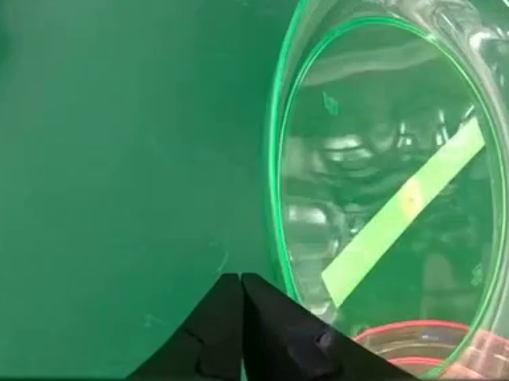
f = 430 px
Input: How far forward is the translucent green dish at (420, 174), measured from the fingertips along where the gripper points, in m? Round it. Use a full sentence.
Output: To be level with the translucent green dish at (420, 174), the gripper must still advance 0.10 meters.
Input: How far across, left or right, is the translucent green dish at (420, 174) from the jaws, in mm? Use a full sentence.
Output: The left/right gap between the gripper fingers and the translucent green dish at (420, 174) measures 92 millimeters to the right.
